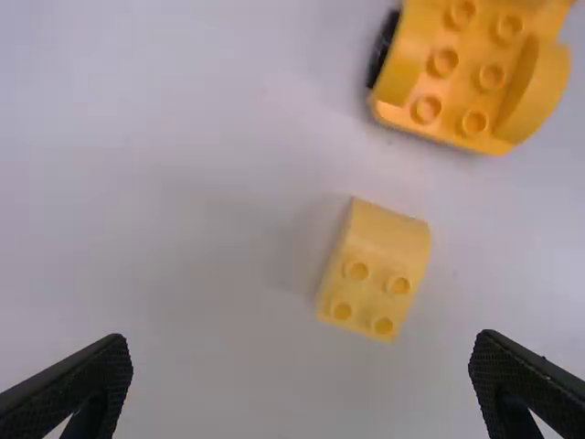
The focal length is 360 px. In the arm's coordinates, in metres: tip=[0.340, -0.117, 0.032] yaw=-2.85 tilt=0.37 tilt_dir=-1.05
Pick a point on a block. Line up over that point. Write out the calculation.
Block: pixel (372, 272)
Going straight down, the gripper lands at: (314, 285)
Offset right in the image ≈ 0.023 m
Offset up in the image ≈ 0.012 m
Image right, in the arm's axes = (cos(yaw), sin(yaw)) = (cos(-2.85), sin(-2.85)) = (-0.958, -0.287)
Image up, in the arm's axes = (-sin(yaw), cos(yaw)) = (0.287, -0.958)
Move = offset right * image right + offset up * image up = 0.023 * (-0.958, -0.287) + 0.012 * (0.287, -0.958) = (-0.019, -0.018) m
Target = tip + move = (0.340, -0.117) + (-0.019, -0.018) = (0.321, -0.135) m
Distance to move = sqrt((-0.019)^2 + (-0.018)^2) = 0.026 m
Lined up before the move (within 0.02 m)? 0.026 >= 0.02, so no
